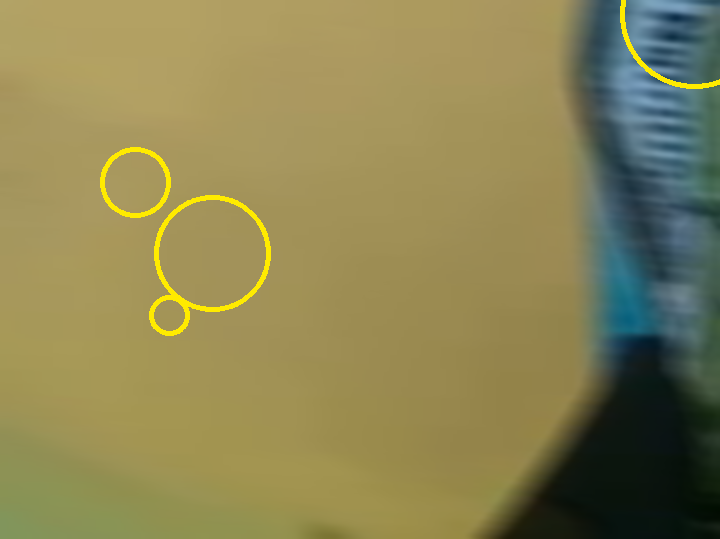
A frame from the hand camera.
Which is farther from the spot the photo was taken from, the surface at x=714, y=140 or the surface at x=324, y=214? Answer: surface at x=324, y=214
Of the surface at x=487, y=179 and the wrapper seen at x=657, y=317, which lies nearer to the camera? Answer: wrapper seen at x=657, y=317
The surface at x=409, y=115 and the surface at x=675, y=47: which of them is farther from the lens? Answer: surface at x=409, y=115
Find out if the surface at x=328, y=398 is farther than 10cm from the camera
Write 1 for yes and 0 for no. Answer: 1
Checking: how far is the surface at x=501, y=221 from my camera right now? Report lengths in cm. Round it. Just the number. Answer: 19
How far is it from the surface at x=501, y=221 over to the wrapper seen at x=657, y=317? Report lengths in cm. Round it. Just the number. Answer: 9
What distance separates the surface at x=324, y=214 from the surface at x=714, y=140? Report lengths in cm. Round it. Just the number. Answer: 11
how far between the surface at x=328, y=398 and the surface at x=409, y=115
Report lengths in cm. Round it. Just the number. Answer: 5
